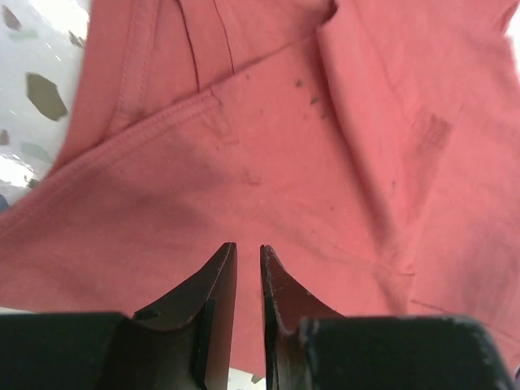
Pulling the stitched hem at column 131, row 122 to centre it in the picture: is the leading edge its right or left side?
Answer:
right
If I flick the stitched hem at column 131, row 122 sideways toward whichever left-or-right border of the image is farthest, does it go right or left?
Answer:
right
